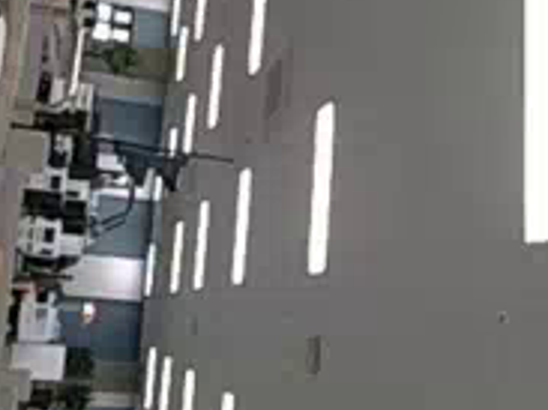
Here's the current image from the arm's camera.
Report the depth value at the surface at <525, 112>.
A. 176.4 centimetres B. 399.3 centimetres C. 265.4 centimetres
C
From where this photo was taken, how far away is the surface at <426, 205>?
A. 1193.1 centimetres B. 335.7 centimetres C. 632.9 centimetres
B
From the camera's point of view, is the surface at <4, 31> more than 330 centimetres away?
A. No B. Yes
B
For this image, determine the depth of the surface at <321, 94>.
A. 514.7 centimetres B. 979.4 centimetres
A
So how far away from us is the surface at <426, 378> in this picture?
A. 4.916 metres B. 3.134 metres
B
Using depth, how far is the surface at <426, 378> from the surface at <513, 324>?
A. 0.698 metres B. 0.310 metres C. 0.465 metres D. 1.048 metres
A
